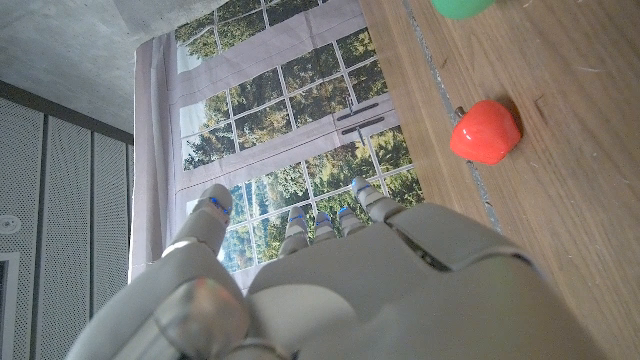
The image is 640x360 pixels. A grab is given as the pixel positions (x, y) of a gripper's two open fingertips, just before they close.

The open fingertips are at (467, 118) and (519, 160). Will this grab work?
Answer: Yes

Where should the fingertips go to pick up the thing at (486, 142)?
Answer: [[489, 169], [493, 96]]

